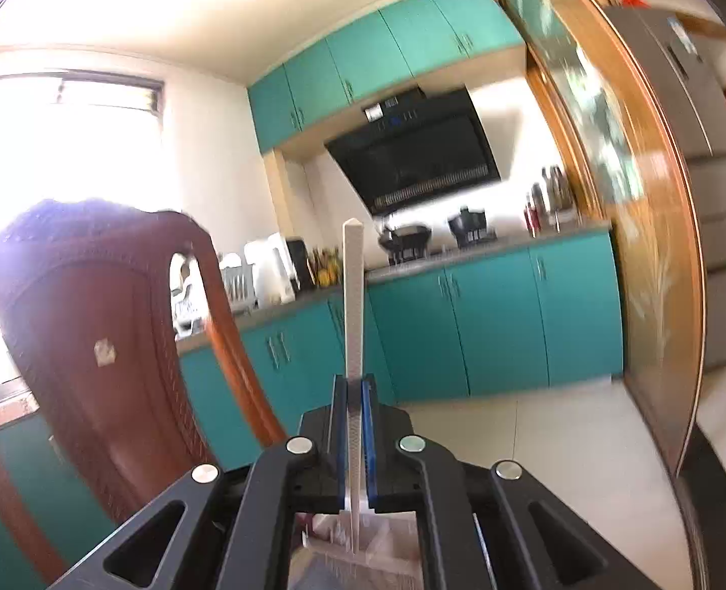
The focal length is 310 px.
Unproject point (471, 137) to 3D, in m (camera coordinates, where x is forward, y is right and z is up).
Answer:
(1.494, 0.604, 0.882)

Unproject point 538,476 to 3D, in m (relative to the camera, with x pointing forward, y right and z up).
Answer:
(0.825, 0.621, -0.629)

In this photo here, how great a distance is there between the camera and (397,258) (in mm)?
1744

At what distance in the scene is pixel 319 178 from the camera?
7.165 ft

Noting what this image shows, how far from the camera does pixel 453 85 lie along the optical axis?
4.933 feet

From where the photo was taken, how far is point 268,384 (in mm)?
939

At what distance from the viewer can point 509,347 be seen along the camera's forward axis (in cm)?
134.9

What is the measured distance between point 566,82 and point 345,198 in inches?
63.51

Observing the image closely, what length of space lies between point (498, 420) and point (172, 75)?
2.671m

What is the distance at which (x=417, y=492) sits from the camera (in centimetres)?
6.5

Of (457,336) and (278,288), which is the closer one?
(278,288)

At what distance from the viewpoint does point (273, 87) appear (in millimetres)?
1745

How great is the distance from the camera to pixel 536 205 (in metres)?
1.508

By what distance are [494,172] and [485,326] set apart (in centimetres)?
91.3

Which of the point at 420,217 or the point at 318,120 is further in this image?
the point at 420,217

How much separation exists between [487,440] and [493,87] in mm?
2020

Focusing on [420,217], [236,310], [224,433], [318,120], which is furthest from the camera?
[420,217]

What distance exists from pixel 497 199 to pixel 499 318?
781mm

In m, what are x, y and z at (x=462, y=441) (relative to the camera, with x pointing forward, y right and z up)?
(1.205, 0.440, -0.638)

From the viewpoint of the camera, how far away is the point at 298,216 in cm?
203.5

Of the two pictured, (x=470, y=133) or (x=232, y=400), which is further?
(x=470, y=133)

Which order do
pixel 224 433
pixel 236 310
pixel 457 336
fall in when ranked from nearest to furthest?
pixel 224 433 → pixel 236 310 → pixel 457 336

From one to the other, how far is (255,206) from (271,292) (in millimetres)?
864
